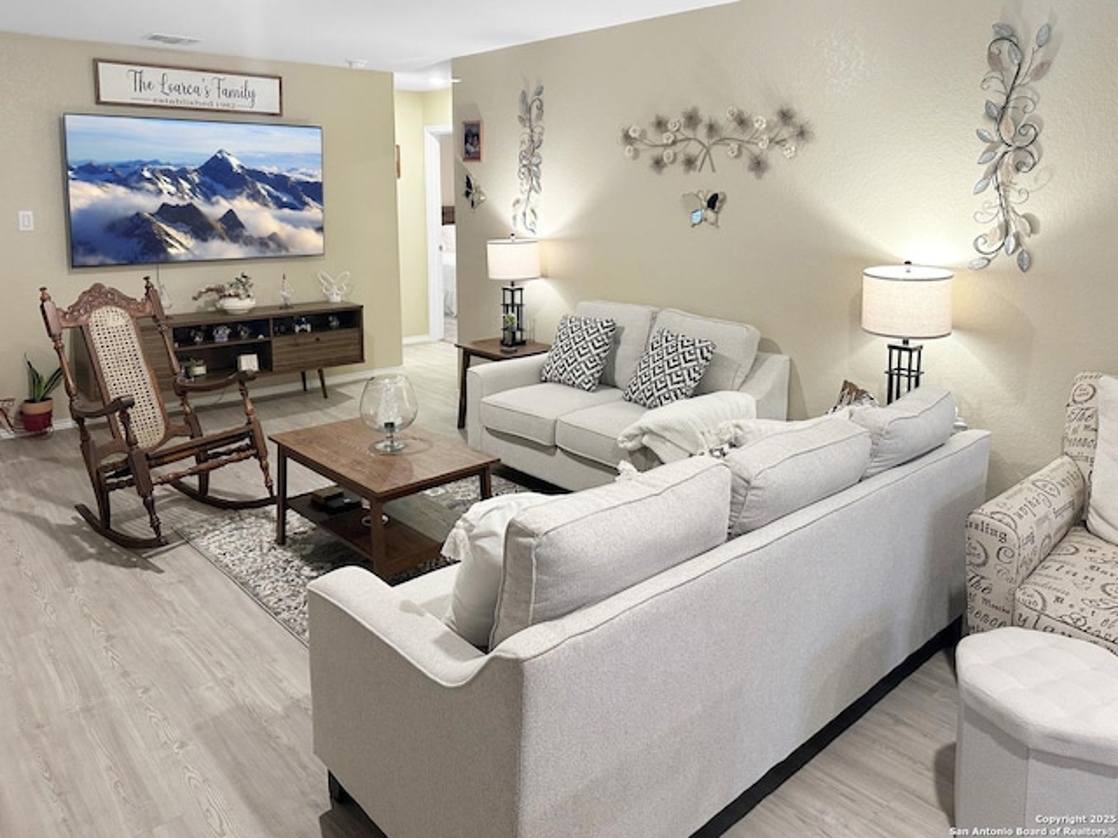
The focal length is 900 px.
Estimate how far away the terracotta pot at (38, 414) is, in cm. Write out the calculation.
Endpoints: (35, 400), (35, 434)
Actual size ≈ 20.5 cm
Apparent size = 434 - 400 = 34 px
Distance from the camera = focal length * actual size / apparent size = 900 * 20.5 / 34 = 542.6 cm
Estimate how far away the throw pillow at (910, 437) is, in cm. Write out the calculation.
Endpoints: (853, 422), (950, 393)
Actual size ≈ 29.9 cm
Apparent size = sqrt((950 - 853)^2 + (422 - 393)^2) = 101 px
Distance from the camera = focal length * actual size / apparent size = 900 * 29.9 / 101 = 266.4 cm
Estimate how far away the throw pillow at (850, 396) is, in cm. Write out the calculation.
Endpoints: (828, 411), (878, 403)
Actual size ≈ 20.4 cm
Apparent size = sqrt((878 - 828)^2 + (411 - 403)^2) = 51 px
Distance from the camera = focal length * actual size / apparent size = 900 * 20.4 / 51 = 360.0 cm
